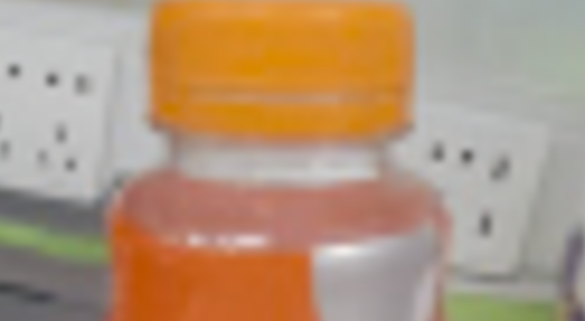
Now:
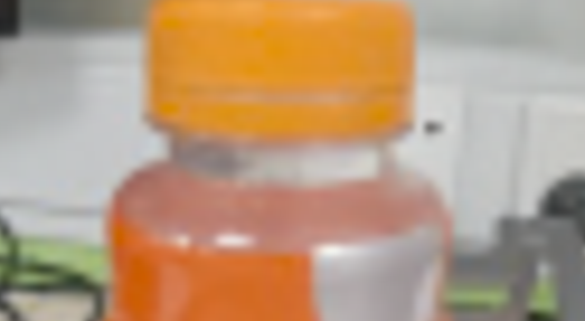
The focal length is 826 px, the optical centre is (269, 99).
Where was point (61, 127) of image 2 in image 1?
out of view
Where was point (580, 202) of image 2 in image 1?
hidden
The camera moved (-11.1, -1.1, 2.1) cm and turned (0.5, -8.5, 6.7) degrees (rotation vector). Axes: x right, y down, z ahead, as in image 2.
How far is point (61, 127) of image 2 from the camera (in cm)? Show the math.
Same point in image 1: out of view, so can't triangulate
Estimated depth: about 43.6 cm
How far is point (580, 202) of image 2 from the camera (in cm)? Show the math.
Same point in image 1: hidden, so can't triangulate
Estimated depth: about 38.1 cm
